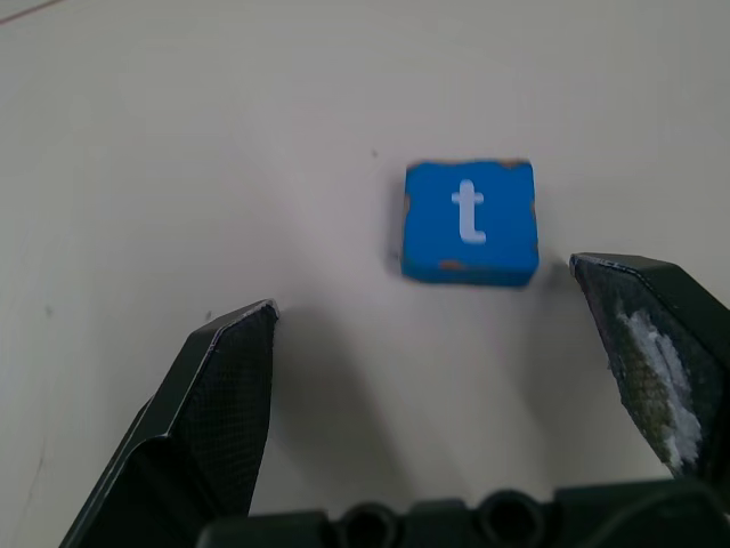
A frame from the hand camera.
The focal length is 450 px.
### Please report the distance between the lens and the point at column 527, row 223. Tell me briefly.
Roughly 9.9 cm.

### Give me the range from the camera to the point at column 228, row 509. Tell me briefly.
It's about 6.9 cm away.

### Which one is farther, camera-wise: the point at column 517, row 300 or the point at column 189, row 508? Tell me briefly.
The point at column 517, row 300, by depth.

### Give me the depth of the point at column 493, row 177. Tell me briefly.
The point at column 493, row 177 sits about 10.4 cm away.

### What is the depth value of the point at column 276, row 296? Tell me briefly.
The camera is 11.1 cm from the point at column 276, row 296.

